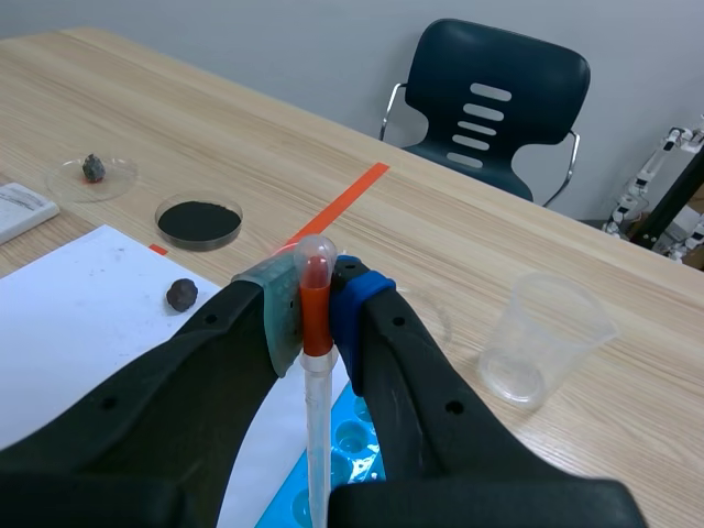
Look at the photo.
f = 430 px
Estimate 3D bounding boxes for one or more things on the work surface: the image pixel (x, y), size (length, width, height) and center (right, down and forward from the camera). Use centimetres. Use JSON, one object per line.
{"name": "clear plastic cup", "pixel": [549, 323], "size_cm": [7.6, 7.3, 9.6], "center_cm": [15.3, 6.7, 35.7]}

